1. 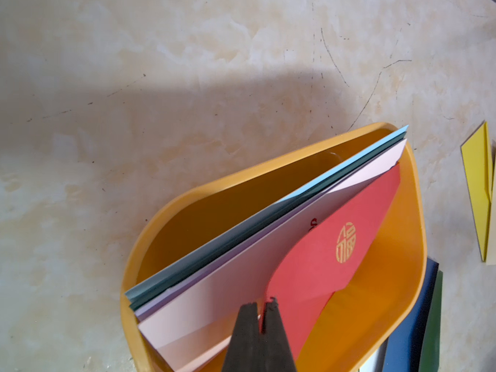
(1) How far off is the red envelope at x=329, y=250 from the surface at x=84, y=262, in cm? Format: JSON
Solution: {"result_cm": 15.2}
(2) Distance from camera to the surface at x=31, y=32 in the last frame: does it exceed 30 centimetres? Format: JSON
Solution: {"result": false}
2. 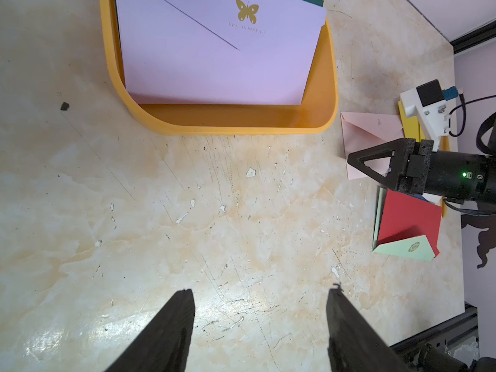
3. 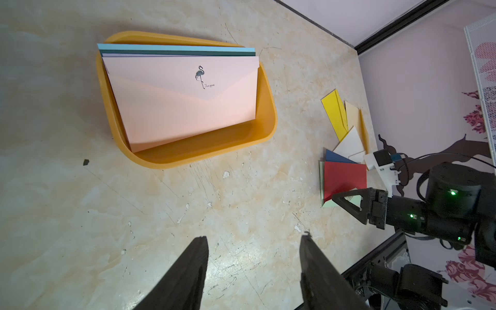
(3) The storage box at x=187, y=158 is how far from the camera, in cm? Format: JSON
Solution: {"result_cm": 22.1}
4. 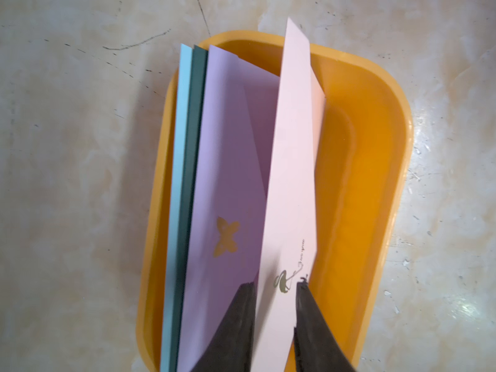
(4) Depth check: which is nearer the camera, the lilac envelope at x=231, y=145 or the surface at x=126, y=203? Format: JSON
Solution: {"result": "lilac envelope at x=231, y=145"}
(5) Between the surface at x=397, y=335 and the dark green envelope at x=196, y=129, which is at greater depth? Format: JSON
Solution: {"result": "surface at x=397, y=335"}
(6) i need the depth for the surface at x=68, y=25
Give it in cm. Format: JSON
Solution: {"result_cm": 20.2}
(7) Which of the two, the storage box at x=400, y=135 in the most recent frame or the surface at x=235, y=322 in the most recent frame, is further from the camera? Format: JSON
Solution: {"result": "storage box at x=400, y=135 in the most recent frame"}
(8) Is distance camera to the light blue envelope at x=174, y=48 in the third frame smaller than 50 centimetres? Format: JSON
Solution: {"result": true}
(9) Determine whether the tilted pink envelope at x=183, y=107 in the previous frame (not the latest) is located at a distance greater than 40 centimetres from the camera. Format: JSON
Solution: {"result": false}
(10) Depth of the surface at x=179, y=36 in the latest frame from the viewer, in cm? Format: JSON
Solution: {"result_cm": 19.5}
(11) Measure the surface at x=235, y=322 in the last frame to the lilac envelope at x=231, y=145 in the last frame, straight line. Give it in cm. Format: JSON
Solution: {"result_cm": 9.3}
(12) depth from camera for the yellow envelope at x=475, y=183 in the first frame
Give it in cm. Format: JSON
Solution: {"result_cm": 43.5}
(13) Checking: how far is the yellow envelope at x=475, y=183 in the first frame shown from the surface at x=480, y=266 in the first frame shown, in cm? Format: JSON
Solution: {"result_cm": 15.4}
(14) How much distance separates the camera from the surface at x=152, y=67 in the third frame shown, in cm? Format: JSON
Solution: {"result_cm": 21.1}
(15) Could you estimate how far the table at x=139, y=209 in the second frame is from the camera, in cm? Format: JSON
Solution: {"result_cm": 22.3}
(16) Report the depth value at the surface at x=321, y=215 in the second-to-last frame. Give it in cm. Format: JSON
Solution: {"result_cm": 43.6}
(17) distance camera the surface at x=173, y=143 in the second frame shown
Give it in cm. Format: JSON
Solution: {"result_cm": 24.0}
